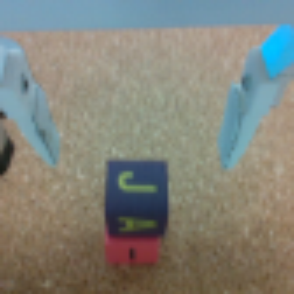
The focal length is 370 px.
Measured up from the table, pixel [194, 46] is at 0 millimeters.
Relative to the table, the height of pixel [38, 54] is 0 millimeters.
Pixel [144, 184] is 74 millimeters above the table.
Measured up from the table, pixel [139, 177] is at 74 millimeters.
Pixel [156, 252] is 22 millimeters above the table.
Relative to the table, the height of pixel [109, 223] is 57 millimeters.
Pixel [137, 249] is 25 millimeters above the table.
